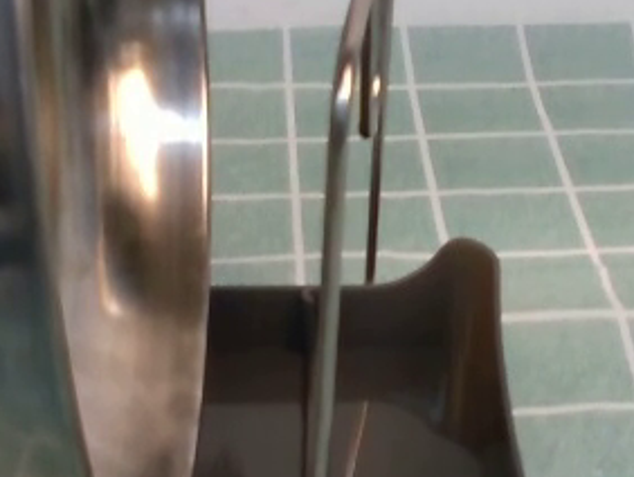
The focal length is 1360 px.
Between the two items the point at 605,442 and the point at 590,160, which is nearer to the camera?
the point at 605,442

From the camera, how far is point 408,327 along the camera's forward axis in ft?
1.36

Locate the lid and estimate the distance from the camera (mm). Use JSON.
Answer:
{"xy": [25, 172], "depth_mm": 184}

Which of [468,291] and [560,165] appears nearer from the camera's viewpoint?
[468,291]

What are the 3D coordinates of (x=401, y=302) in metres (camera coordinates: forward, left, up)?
(0.411, -0.025, -0.019)

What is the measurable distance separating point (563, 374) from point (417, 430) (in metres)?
0.06

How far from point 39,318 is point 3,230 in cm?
1.4

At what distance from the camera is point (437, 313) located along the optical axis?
40.8 centimetres

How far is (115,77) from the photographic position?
1.198 feet

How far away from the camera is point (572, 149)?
0.54 meters

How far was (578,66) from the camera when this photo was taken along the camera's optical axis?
1.978ft

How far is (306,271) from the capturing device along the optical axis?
1.529 ft

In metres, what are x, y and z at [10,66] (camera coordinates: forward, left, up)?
(0.180, 0.038, 0.021)

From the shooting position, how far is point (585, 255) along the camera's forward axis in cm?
48.0

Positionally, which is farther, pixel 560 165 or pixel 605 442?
pixel 560 165

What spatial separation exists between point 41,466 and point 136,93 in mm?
171

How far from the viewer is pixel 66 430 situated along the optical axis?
0.21m

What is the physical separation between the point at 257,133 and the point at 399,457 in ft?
0.64
